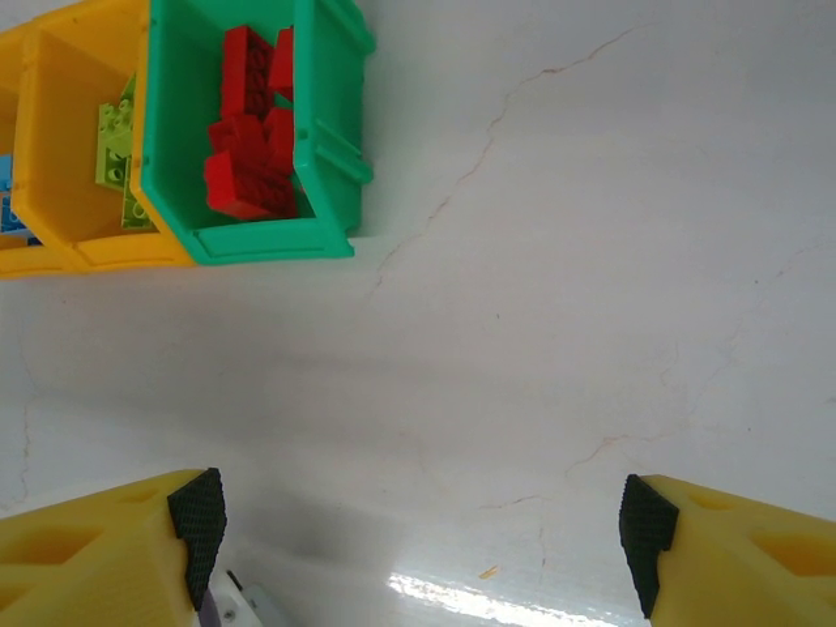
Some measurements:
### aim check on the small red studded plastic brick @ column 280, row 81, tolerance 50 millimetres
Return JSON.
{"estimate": false}

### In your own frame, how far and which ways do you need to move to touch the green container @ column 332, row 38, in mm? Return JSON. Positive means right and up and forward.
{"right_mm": -52, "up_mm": 82, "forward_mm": 268}

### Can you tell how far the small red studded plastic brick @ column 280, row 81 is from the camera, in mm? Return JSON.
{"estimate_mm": 329}

